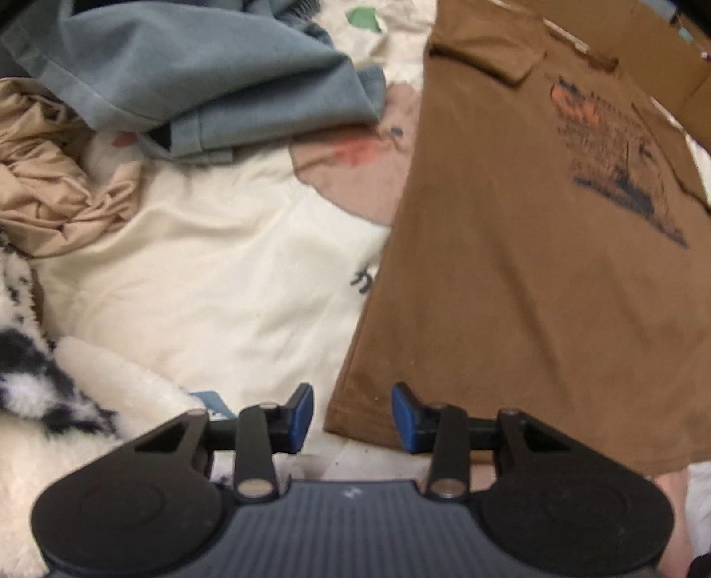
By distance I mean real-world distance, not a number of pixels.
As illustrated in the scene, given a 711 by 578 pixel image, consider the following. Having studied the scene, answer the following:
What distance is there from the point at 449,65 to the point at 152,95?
29.8 cm

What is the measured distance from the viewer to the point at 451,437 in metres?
0.080

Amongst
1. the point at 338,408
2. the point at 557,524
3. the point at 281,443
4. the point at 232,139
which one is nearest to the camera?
the point at 557,524

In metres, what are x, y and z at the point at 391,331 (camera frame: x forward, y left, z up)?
(0.200, -0.024, -0.012)

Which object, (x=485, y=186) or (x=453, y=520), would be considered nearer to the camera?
(x=453, y=520)

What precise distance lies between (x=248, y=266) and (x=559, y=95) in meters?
0.414

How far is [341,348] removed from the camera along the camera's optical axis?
19.8 cm

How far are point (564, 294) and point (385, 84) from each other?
0.768 feet

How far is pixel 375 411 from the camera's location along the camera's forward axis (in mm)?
188

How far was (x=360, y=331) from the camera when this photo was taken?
0.198 m

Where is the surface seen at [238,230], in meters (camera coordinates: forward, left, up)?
(0.211, 0.079, 0.057)

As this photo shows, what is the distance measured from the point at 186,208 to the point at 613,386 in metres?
0.359

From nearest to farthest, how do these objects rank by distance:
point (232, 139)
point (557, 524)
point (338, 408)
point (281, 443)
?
1. point (557, 524)
2. point (281, 443)
3. point (338, 408)
4. point (232, 139)

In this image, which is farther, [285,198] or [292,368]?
[285,198]

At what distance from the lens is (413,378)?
196 millimetres

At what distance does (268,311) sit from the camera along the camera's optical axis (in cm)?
19.5

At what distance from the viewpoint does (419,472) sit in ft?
0.603

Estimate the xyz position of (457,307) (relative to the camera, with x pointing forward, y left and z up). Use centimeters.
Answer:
(20.7, -6.9, 0.3)

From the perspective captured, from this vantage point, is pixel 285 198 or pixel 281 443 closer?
pixel 281 443

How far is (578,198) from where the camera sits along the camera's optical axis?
239 millimetres

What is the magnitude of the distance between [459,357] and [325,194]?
144mm

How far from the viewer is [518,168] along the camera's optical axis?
24.1cm

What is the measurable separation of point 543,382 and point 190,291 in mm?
249
